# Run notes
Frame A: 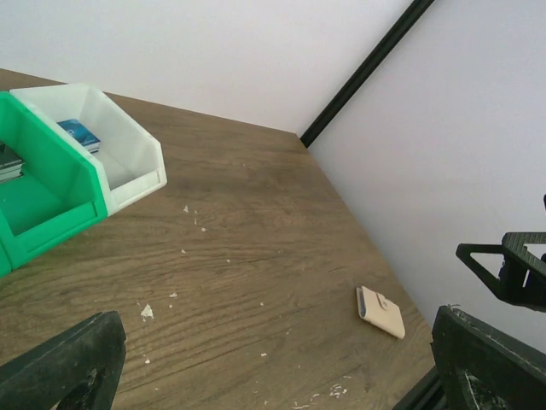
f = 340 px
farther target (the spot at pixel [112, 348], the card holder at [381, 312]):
The card holder at [381, 312].
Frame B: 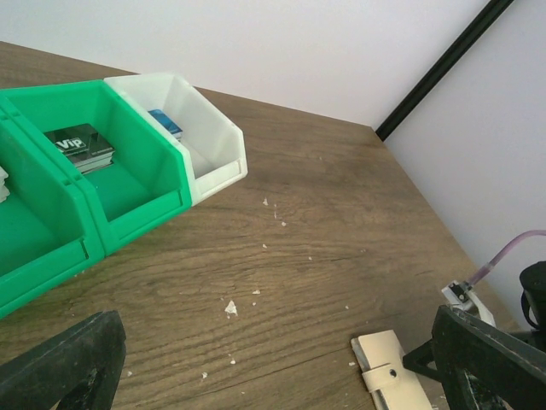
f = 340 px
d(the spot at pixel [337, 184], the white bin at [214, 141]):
28 cm.
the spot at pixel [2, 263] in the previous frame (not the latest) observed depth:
31 cm.
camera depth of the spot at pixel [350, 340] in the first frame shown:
58 cm.
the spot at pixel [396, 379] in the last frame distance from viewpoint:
41 cm.
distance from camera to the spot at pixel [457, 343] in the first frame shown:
8 cm.
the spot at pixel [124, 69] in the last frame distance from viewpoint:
57 cm.
